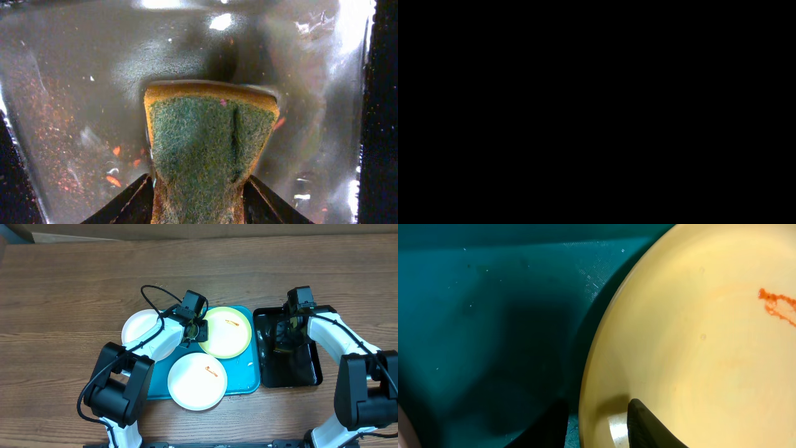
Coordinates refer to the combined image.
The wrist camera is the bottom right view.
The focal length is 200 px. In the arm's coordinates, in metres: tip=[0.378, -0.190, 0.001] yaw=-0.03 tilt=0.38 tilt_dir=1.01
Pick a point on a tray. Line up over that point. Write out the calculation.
Tray: at (491, 305)
Where the gripper would land: (595, 408)
Error right in the picture ≈ -0.044 m
Error up in the picture ≈ 0.048 m
Picture right, in the arm's axes = (cos(yaw), sin(yaw)) = (cos(-0.03), sin(-0.03)) = (1.000, -0.030)
Picture up, in the arm's axes = (-sin(yaw), cos(yaw)) = (0.030, 1.000)
Move = error right × picture right + error up × picture up = -0.044 × (1.000, -0.030) + 0.048 × (0.030, 1.000) = (-0.043, 0.049) m
Target = tip + move = (0.378, -0.190) + (-0.043, 0.049) = (0.335, -0.141) m
Length of the move = √((-0.043)² + 0.049²) = 0.065 m
Lined up already (within 0.02 m)? 0.065 ≥ 0.02, so no
